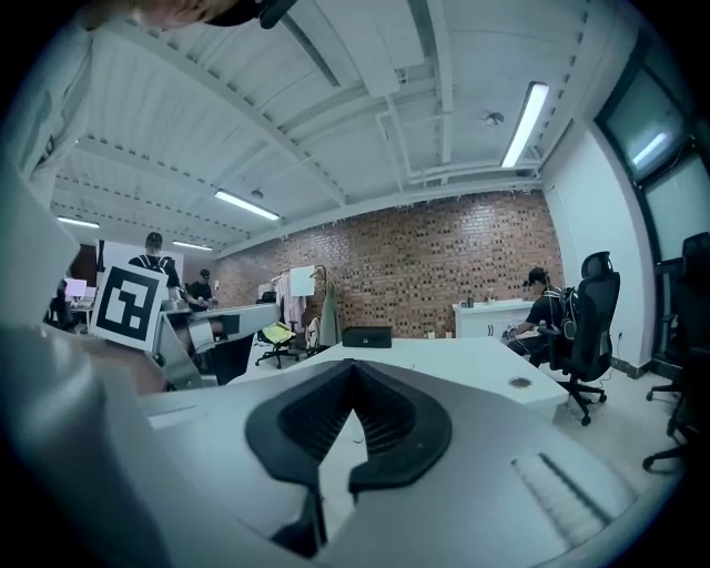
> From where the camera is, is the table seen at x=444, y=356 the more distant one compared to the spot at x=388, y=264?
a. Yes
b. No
b
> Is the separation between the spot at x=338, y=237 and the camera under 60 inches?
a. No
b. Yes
a
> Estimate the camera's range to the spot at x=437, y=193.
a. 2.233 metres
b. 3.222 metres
a
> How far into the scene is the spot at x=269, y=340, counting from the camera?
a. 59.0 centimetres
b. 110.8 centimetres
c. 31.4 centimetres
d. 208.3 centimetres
d
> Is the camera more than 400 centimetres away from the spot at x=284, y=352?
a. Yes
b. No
b
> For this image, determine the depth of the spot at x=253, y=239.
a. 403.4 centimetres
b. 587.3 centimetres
a
